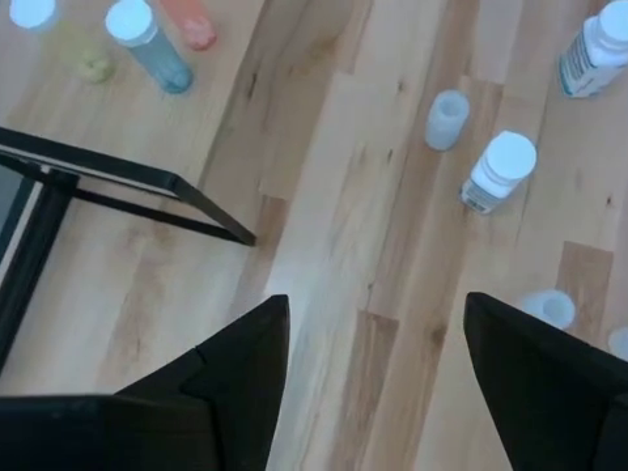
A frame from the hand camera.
Q1. Is it a move to the right to line the TCP up with the cap at pixel <131, 21>?
A1. No

Q2. How much must you move, and which ways, to put your fingers on the white-capped medicine bottle at pixel <597, 58> (metres)? Answer in a sentence.
A2. Expressed in the hand's own frame, the displacement to the white-capped medicine bottle at pixel <597, 58> is 0.219 metres right, 0.080 metres up and 0.309 metres forward.

Q3. From the fingertips, how far forward (along the gripper axis) is the orange-bodied bottle at pixel <192, 20> (metres)? Answer in a sentence.
A3. Along where the gripper points, the separation between its tips and the orange-bodied bottle at pixel <192, 20> is 0.215 metres.

Q4. How far is the fingertip position from the small white-capped bottle at pixel <448, 115> (metres)? Answer in a sentence.
A4. Measured at the fingertips, my distance to the small white-capped bottle at pixel <448, 115> is 0.303 metres.

Q5. For alignment with the orange-bodied bottle at pixel <192, 20>, is a left correction of the hand required?
A5. Yes

Q6. Still short of the cap at pixel <131, 21> after the jaws advance 0.4 metres straight ahead?
A6. No

